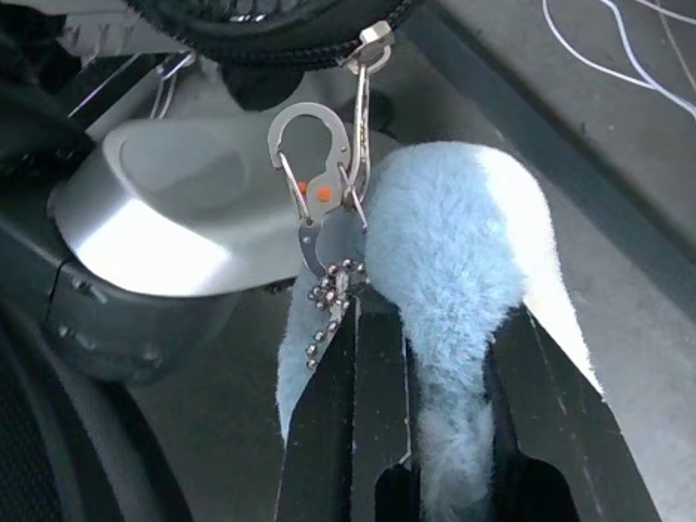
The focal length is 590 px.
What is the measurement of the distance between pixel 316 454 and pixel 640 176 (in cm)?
81.0

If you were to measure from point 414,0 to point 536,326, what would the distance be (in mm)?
66

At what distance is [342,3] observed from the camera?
0.106 metres

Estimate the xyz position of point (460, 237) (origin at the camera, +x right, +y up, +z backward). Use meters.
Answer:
(0.016, 0.003, -0.084)

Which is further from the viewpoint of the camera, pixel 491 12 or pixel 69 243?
pixel 491 12

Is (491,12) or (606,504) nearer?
(606,504)

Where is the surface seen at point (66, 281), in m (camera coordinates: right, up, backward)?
(-0.112, -0.008, -0.235)

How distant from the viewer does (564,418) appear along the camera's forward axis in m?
0.069

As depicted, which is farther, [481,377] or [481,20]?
[481,20]

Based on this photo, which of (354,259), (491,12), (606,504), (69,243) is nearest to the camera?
(606,504)

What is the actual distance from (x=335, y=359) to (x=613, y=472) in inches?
1.36

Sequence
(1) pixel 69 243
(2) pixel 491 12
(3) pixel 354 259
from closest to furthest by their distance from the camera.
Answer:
(3) pixel 354 259 < (1) pixel 69 243 < (2) pixel 491 12

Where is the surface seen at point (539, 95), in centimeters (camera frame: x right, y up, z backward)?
(26.4, 22.8, -79.5)

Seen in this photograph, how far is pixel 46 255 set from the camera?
232 mm

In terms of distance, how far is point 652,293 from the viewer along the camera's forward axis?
2.535 feet

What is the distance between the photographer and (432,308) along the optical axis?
7.9 centimetres

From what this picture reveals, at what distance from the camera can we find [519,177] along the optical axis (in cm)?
9.9

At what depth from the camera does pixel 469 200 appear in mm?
88

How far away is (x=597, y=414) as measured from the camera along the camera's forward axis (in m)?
0.069

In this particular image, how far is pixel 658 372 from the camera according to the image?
767 millimetres

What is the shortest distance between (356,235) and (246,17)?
0.053m

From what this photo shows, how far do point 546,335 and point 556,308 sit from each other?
0.010m
